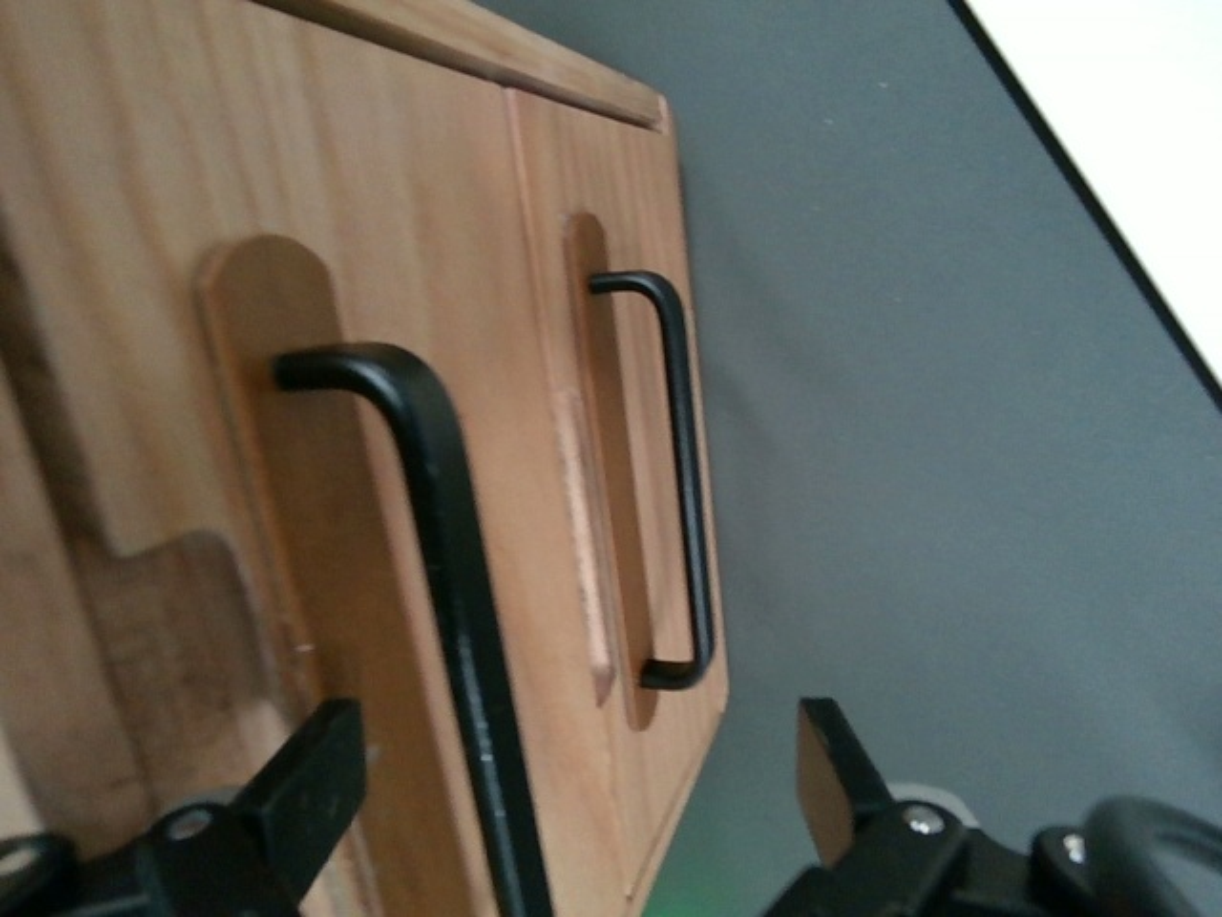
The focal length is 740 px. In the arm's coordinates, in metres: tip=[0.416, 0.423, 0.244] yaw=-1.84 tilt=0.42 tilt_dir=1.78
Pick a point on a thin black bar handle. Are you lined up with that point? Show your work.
Thin black bar handle: pixel (449, 554)
Where the gripper would land: (789, 411)
Gap right in the picture ~ -0.015 m
Gap up in the picture ~ 0.042 m (measured parallel to the ground, though from here the point appears below the landing spot)
Picture right, in the arm's axes = (cos(yaw), sin(yaw)) = (cos(-1.84), sin(-1.84)) = (-0.266, -0.964)
Picture up, in the arm's axes = (-sin(yaw), cos(yaw)) = (0.964, -0.266)
Move = gap right * picture right + gap up * picture up = -0.015 * (-0.266, -0.964) + 0.042 * (0.964, -0.266) = (0.044, 0.003) m
Target = tip + move = (0.416, 0.423) + (0.044, 0.003) = (0.460, 0.426) m
Length of the move = sqrt(0.044**2 + 0.003**2) = 0.044 m
Lined up (within 0.02 m)? 0.044 >= 0.02, so no
